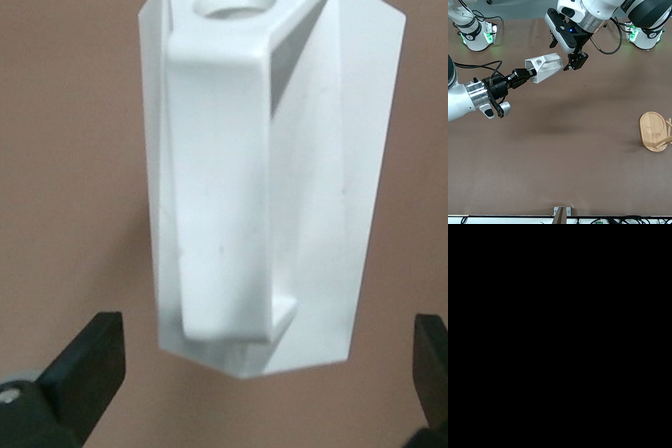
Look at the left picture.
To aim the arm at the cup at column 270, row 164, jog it 0.002 m to the right and 0.061 m up.
